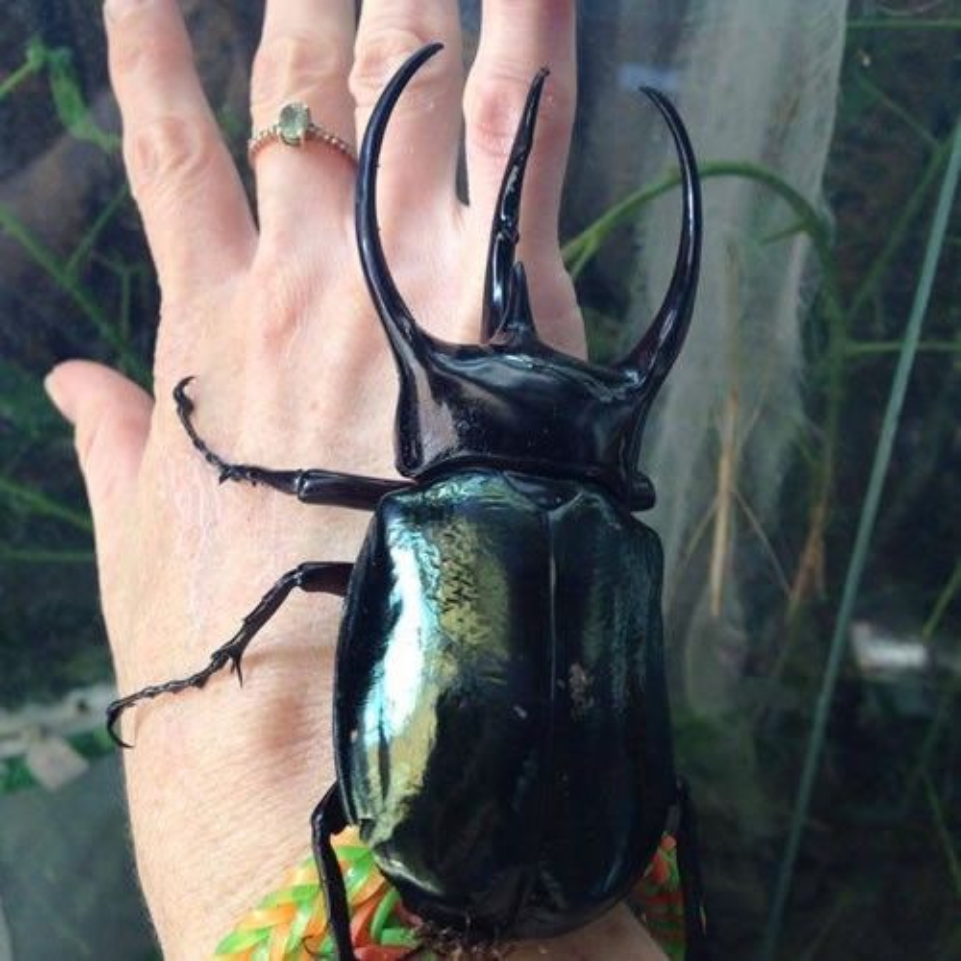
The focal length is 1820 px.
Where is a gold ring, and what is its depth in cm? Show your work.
Position in the image: (296, 133)
Edge pixels: (254, 131), (352, 148)
Span in the image = sqrt((352 - 254)^2 + (148 - 131)^2) = 99 px
True span: about 1.9 cm
Distance from the camera = focal length * true span / span in the image = 1820 * 1.9 / 99 = 34.9 cm
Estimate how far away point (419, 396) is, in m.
0.279
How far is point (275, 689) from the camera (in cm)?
28.9
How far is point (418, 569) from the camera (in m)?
0.251
